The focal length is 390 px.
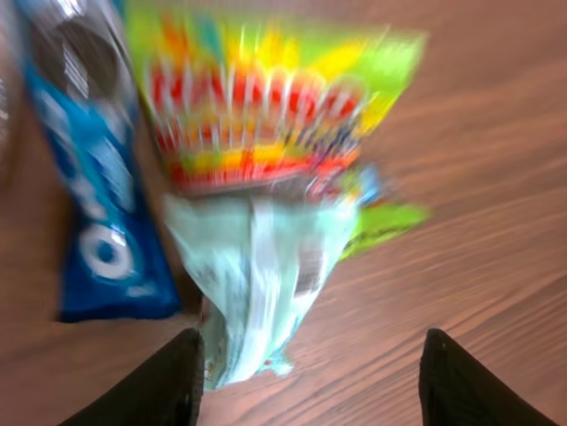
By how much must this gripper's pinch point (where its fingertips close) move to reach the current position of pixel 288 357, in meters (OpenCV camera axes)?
(-0.001, 0.072, 0.186)

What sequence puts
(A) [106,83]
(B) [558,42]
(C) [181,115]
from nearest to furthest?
(A) [106,83] → (C) [181,115] → (B) [558,42]

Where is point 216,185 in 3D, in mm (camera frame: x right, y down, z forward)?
(-37, -16, 219)

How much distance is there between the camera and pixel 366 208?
0.867 ft

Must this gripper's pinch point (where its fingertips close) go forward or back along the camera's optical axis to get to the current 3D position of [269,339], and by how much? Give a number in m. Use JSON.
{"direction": "forward", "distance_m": 0.127}

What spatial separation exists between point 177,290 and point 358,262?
12.5 centimetres

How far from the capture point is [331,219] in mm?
225

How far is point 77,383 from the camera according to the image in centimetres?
25.6

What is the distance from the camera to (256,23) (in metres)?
0.226

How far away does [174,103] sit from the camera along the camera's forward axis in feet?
0.708

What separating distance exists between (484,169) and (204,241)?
20.9 centimetres

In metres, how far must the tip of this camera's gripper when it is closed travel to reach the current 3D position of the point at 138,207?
0.144

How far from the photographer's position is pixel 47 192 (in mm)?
227

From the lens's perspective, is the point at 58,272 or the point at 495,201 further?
the point at 495,201

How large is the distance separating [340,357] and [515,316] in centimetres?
15.8

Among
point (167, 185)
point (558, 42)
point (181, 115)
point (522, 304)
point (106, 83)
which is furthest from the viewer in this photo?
point (522, 304)

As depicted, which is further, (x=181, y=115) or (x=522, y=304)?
(x=522, y=304)

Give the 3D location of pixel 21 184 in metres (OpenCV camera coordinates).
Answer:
(-0.147, -0.016, 0.224)

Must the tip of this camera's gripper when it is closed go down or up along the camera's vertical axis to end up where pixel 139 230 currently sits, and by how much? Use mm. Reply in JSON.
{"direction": "up", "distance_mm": 25}

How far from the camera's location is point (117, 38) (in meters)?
0.211

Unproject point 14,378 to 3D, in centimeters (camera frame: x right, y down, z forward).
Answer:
(-16.8, 10.3, 24.8)

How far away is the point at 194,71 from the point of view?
0.215 meters

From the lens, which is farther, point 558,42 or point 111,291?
point 558,42

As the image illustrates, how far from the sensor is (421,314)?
11.60 inches

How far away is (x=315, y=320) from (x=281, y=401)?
0.230ft

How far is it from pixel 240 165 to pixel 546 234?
0.845 feet

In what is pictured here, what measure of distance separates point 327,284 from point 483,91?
176mm
